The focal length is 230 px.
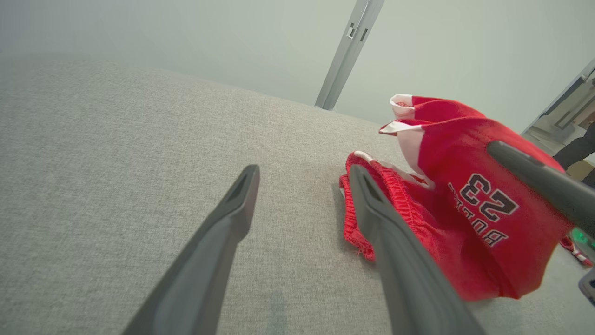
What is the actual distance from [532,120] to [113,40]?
1.61 metres

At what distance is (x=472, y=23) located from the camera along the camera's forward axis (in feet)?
2.24

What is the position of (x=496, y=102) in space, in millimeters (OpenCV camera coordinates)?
(802, -228, 900)

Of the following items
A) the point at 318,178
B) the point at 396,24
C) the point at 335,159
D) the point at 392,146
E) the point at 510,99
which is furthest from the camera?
the point at 510,99

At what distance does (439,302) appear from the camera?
0.05 metres

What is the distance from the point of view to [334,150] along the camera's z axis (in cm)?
31.0

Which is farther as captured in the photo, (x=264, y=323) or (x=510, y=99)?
(x=510, y=99)

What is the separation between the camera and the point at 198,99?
0.30 meters

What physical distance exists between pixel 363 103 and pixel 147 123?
70.4cm

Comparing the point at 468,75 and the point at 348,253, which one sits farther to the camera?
the point at 468,75

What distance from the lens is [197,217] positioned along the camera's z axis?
0.572 feet

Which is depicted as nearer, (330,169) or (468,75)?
(330,169)

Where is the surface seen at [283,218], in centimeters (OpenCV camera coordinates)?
(-1.4, 5.3, 19.9)

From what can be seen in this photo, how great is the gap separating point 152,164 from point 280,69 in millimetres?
549

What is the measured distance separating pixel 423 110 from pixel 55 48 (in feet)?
2.73

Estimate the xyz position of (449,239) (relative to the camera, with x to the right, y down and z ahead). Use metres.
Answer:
(0.118, 0.065, 0.176)

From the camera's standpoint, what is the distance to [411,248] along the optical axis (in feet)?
0.21

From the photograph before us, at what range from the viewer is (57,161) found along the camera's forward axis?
170 mm

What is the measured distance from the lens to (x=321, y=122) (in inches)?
14.73

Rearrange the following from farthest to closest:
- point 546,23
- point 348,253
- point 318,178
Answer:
point 546,23 → point 318,178 → point 348,253

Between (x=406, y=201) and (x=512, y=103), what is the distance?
1125 millimetres

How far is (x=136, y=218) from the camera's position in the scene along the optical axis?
0.16m

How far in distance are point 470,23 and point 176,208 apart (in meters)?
0.93
